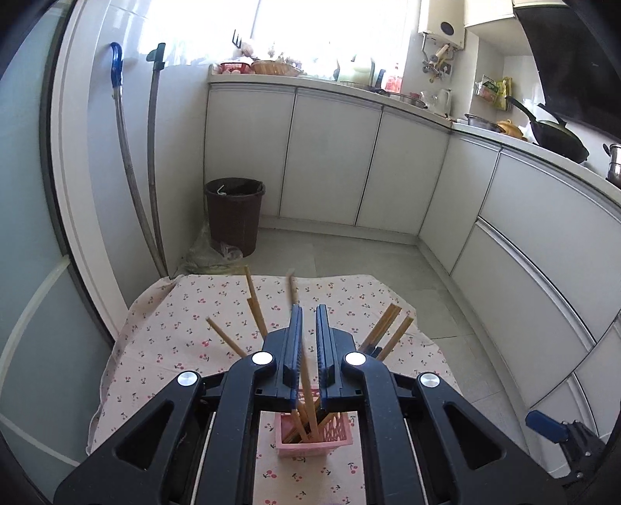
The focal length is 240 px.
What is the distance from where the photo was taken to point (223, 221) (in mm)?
906

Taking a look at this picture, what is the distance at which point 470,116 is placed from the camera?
0.883 meters

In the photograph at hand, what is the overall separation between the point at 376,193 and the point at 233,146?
748 mm

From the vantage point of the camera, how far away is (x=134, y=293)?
1.783 feet

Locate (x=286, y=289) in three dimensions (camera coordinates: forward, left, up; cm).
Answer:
(51.0, 5.3, -7.8)

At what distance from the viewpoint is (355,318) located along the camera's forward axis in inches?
18.48

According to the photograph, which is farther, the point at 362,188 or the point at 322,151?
the point at 362,188

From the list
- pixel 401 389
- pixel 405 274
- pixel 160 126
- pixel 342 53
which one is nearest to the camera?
pixel 401 389

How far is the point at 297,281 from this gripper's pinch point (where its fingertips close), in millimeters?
410

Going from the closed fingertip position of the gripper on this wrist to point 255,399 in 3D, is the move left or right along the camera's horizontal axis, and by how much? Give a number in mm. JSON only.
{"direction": "left", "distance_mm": 17}

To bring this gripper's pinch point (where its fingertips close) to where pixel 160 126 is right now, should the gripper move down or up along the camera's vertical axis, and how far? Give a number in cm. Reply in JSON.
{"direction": "up", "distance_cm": 43.2}

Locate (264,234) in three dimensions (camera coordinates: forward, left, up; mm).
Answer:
(1227, 239, 99)

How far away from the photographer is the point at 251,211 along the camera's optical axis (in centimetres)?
92.9

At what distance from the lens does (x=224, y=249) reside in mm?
920

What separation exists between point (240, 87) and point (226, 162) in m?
0.371

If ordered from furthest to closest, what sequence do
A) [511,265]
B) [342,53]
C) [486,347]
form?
[342,53] > [486,347] > [511,265]

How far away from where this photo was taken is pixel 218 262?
90.1cm

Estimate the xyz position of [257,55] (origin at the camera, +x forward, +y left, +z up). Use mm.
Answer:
(1158, 352, 1311)

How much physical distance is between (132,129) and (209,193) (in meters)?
0.456

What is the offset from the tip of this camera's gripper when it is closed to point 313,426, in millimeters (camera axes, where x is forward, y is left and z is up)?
(89, -3, -161)

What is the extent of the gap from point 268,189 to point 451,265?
37.99 inches

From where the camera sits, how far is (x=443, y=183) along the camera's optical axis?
43.06 inches

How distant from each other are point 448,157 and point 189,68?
4.130ft

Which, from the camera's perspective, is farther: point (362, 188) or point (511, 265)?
point (362, 188)

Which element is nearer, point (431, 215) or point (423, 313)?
point (423, 313)

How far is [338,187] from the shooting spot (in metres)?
1.149

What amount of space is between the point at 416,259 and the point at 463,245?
358mm
